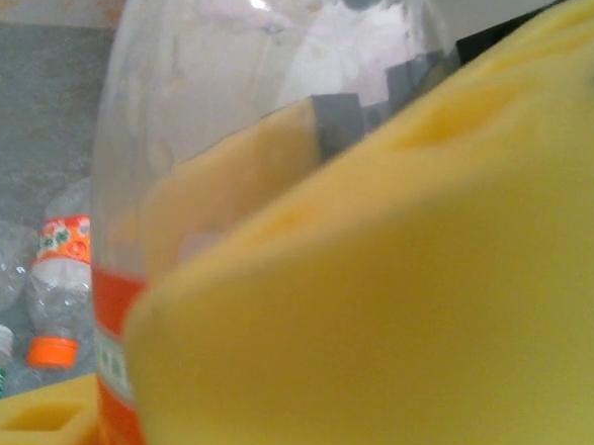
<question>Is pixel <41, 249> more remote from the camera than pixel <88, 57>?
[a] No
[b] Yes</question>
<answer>[a]</answer>
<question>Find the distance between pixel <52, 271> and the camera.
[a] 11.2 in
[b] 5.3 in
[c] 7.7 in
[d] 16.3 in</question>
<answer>[a]</answer>
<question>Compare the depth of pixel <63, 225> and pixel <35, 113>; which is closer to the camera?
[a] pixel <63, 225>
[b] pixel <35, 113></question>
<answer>[a]</answer>
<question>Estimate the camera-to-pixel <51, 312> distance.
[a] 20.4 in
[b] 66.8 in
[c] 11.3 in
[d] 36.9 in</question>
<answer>[c]</answer>
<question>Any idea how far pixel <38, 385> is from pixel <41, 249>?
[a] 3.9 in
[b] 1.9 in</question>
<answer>[a]</answer>
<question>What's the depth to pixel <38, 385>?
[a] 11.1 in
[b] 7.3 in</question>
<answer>[a]</answer>
